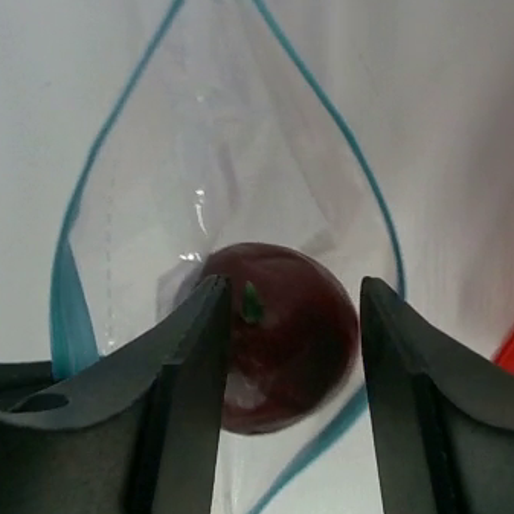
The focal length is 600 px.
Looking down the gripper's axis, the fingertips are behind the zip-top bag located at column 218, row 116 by 6.1 inches.
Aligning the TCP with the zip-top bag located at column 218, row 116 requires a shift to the left.
